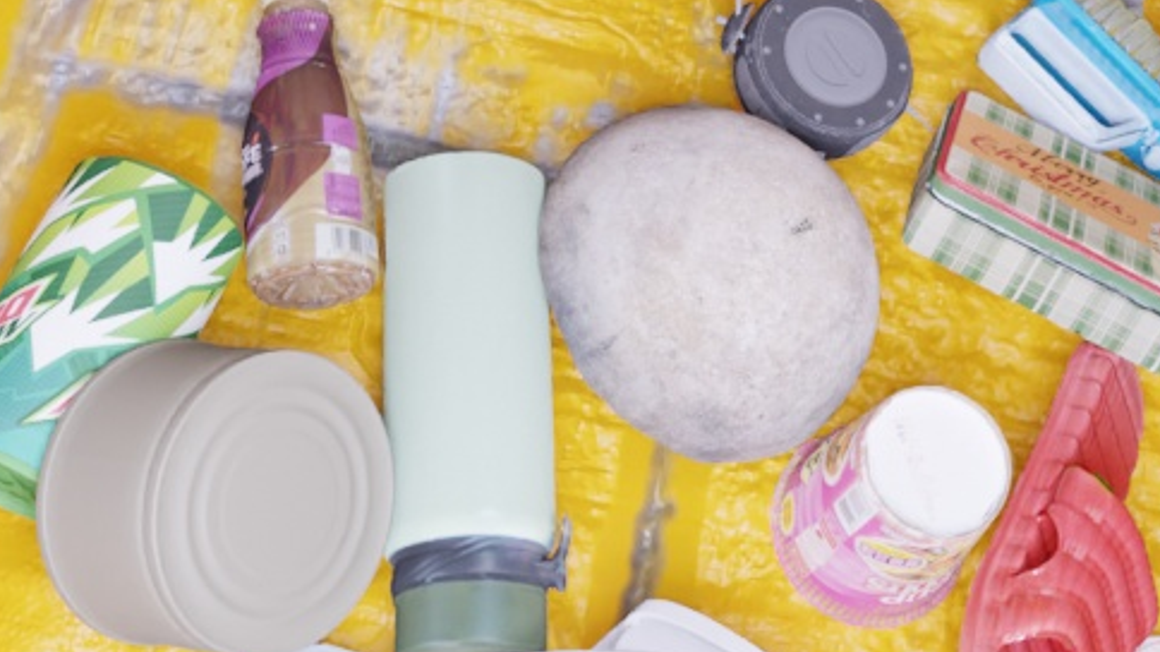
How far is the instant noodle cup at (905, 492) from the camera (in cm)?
100.2
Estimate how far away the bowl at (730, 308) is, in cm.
102.1
